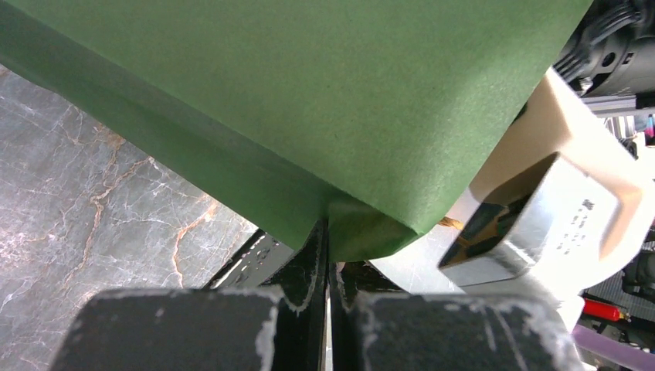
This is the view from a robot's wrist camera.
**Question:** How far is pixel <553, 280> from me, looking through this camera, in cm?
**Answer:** Maybe 9.7 cm.

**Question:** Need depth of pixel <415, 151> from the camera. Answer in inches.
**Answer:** Somewhere near 3.5 in.

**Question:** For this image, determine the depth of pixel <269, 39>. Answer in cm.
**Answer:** Maybe 9.8 cm.

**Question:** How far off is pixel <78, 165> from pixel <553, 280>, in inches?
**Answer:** approx 11.1 in

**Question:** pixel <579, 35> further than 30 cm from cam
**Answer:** No.

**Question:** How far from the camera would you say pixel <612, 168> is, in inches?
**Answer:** Pixel <612, 168> sits about 4.3 in away.

